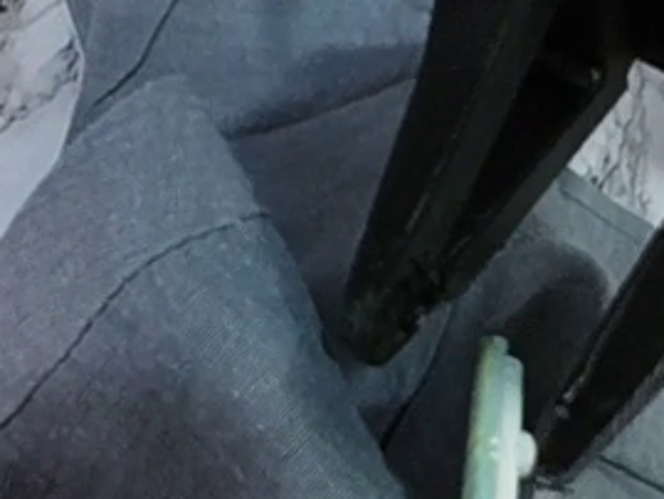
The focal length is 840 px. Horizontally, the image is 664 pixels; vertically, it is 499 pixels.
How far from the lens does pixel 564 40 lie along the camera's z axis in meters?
0.124

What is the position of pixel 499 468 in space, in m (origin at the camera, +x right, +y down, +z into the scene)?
(0.018, 0.024, 0.087)

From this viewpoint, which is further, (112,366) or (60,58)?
(60,58)

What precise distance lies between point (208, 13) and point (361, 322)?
167 millimetres

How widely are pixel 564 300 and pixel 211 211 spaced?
187 millimetres

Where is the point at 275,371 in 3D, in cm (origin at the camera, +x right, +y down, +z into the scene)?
(-0.7, 1.5, 10.2)

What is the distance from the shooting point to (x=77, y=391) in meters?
0.108

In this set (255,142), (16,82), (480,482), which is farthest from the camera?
(255,142)

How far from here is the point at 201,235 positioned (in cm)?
10.4

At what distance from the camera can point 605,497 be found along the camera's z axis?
26.2cm

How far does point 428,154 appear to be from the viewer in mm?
98

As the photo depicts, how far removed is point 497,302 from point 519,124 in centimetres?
13.0

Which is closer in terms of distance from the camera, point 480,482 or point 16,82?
point 480,482

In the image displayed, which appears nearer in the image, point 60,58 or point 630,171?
point 60,58

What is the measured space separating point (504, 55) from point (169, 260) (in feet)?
0.156

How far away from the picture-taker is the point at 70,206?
0.112m

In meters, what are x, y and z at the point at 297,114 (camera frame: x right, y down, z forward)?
(-0.011, -0.040, 0.248)

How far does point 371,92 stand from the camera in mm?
256

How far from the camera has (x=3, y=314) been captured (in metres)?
0.115

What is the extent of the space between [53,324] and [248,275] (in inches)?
1.12

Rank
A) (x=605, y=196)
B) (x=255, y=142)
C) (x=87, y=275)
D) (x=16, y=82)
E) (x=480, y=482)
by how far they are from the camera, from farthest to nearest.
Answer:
(x=605, y=196) → (x=255, y=142) → (x=16, y=82) → (x=87, y=275) → (x=480, y=482)

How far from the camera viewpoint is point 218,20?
247mm
